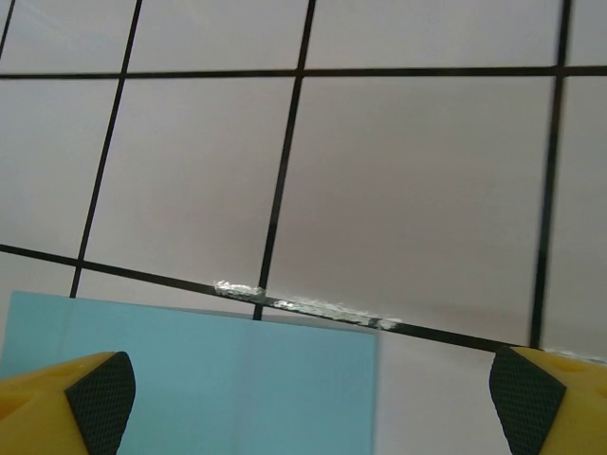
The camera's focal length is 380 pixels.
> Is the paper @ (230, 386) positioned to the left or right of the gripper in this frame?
left
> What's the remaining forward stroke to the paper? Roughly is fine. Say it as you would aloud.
four centimetres
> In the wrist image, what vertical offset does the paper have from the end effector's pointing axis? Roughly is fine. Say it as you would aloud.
down: five centimetres
